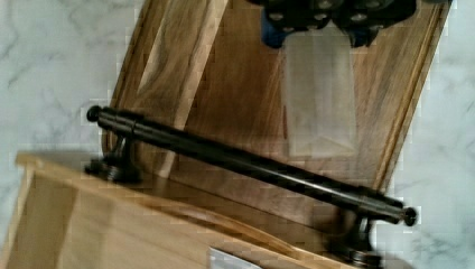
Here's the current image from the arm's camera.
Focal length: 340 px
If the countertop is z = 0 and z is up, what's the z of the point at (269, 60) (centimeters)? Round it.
about 2 centimeters
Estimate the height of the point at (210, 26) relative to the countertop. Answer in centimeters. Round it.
about 2 centimeters
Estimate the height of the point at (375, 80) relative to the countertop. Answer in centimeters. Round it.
about 2 centimeters
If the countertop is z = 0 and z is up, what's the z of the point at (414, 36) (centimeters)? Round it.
about 2 centimeters
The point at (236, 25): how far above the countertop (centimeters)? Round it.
about 2 centimeters
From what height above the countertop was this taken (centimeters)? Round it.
about 40 centimeters
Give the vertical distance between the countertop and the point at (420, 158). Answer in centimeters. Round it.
about 0 centimeters
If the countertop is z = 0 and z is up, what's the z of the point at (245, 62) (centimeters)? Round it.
about 2 centimeters
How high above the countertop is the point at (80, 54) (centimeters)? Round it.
about 0 centimeters
